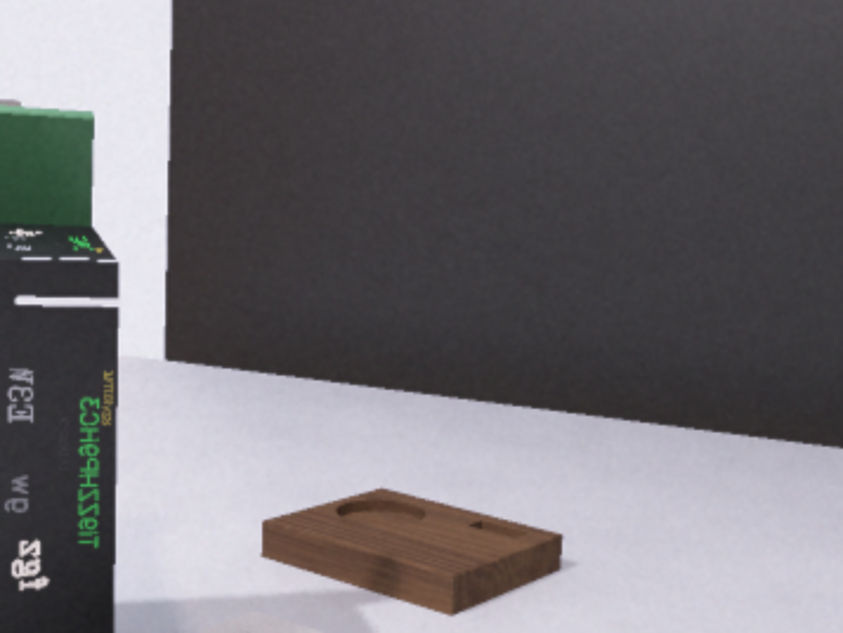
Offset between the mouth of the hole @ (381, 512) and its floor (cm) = 0.5
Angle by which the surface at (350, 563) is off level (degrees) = 90
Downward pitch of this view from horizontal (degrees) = 8
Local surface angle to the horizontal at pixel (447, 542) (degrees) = 0
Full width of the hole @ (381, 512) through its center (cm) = 3.4
